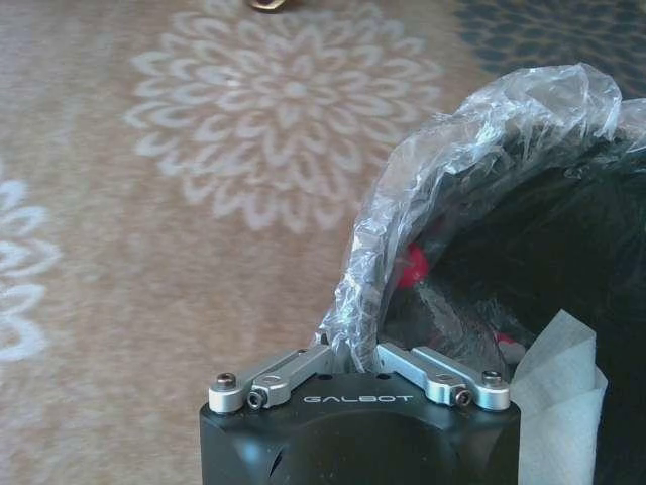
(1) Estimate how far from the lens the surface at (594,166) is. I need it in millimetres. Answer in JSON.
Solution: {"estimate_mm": 194}
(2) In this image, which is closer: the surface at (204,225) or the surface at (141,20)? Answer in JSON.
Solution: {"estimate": "surface at (204,225)"}
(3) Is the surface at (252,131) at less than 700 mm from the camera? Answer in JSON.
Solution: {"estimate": true}
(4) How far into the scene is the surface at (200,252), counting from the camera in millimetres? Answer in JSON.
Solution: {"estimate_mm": 474}
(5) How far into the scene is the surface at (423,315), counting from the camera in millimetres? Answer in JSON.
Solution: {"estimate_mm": 223}
